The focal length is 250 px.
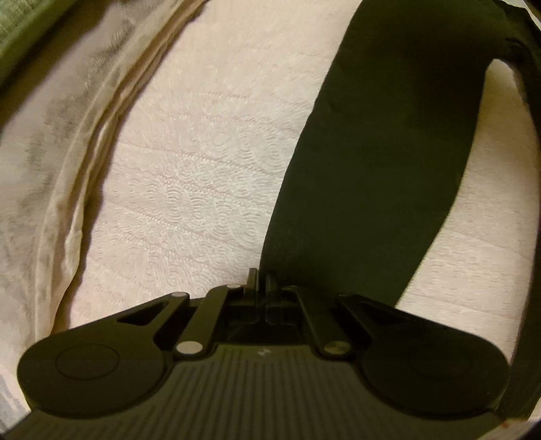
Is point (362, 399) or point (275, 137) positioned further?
point (275, 137)

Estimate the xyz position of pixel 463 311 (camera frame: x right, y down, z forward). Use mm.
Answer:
(166, 82, 147)

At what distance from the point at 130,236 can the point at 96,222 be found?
4.5 centimetres

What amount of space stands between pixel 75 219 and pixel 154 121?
113 millimetres

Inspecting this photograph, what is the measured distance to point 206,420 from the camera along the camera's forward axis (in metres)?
0.037

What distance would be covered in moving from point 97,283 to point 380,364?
0.777 ft

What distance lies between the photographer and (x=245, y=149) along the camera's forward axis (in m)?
0.183

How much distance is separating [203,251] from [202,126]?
3.89 inches

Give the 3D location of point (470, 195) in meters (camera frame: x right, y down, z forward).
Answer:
(0.173, -0.014, 0.156)

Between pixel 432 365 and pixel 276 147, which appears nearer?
pixel 432 365

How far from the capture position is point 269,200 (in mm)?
175

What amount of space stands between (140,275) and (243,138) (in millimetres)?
140

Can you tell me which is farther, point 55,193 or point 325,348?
point 55,193

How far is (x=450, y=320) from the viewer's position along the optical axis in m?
0.149

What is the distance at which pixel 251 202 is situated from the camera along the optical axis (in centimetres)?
17.9

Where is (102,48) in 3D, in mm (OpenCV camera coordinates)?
(-144, -147, 153)

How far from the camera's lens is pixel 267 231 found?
6.68 inches

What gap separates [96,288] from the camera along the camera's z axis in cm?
19.3

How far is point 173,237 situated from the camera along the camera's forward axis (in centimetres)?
18.8

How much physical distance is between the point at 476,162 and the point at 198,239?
24.2 centimetres

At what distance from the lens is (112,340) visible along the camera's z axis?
0.190 feet
